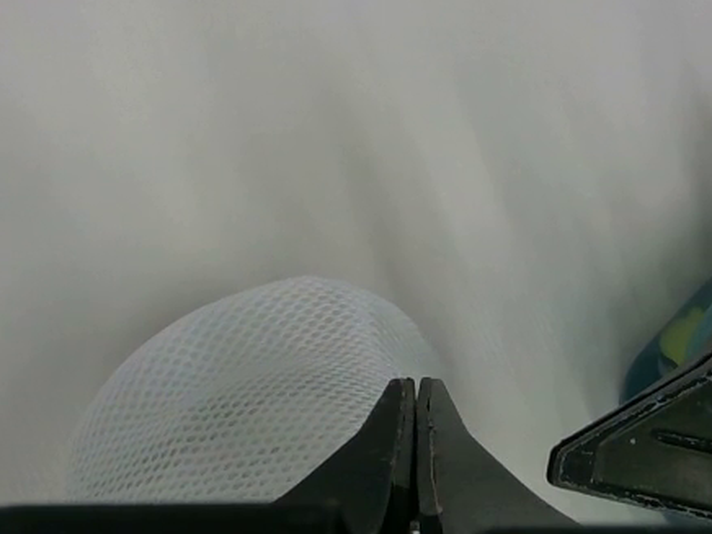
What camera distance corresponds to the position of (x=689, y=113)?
532mm

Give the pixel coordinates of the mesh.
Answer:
[240,379]

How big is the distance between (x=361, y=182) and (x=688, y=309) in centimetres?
26.4

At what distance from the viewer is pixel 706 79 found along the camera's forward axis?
0.553 m

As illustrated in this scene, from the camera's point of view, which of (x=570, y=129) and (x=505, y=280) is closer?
(x=505, y=280)

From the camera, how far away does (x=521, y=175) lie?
0.429 meters

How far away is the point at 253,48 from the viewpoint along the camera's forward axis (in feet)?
1.186

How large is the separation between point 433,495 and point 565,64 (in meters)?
0.456

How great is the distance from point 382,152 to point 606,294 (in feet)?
0.634

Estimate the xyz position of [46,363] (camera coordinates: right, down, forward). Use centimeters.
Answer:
(-13.3, 4.2, 28.5)

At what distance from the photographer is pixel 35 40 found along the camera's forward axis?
31.3 cm

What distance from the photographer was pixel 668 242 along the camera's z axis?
0.484 m

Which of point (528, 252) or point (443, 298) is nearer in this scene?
point (443, 298)

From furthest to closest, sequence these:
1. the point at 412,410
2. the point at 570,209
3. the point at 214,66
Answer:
the point at 570,209
the point at 214,66
the point at 412,410

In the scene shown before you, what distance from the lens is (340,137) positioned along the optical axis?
1.224ft

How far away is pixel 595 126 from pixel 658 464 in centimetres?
33.4

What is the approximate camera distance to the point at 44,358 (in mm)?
285

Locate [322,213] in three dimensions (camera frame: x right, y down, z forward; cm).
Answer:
(-1.8, -2.9, 35.8)
